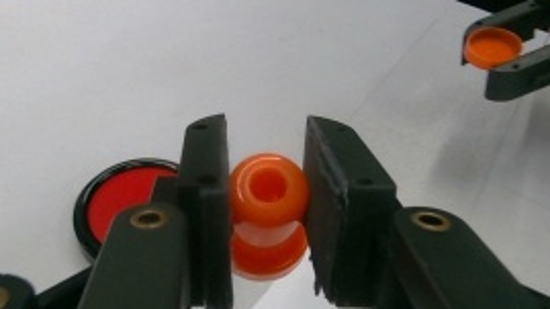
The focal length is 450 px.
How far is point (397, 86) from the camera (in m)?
0.331
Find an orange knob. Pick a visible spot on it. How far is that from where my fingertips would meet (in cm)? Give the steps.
Where the fingertips would meet: pixel (254, 177), depth ≈ 10.8 cm
Orange knob: pixel (266, 181), depth ≈ 10.1 cm
Forward = object depth - fingertip depth = 10.1 - 10.8 = -0.7 cm
Right of the fingertips ≈ 0.2 cm
Down from the fingertips ≈ 0.1 cm
Straight-line distance = √(forward² + right² + down²) = √((-0.7)² + 0.2² + 0.1²) = 0.7 cm
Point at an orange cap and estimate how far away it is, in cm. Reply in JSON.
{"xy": [491, 48], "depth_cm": 23.7}
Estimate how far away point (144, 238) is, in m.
0.069
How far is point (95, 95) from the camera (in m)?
0.283
